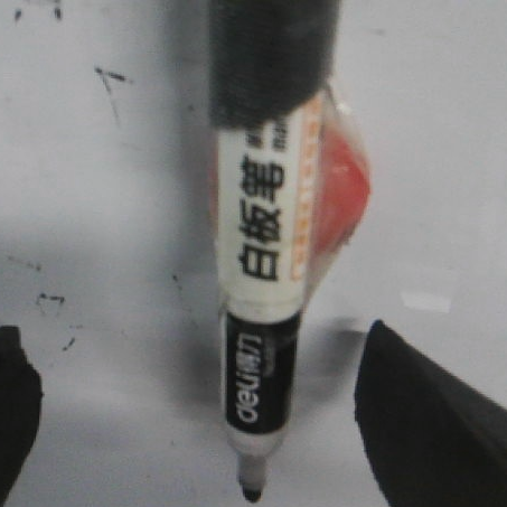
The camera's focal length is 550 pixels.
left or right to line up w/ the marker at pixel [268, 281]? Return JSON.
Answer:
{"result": "right"}
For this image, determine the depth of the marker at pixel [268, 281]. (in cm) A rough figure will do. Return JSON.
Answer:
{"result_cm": 9}
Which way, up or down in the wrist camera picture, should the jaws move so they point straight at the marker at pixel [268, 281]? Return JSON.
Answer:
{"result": "up"}
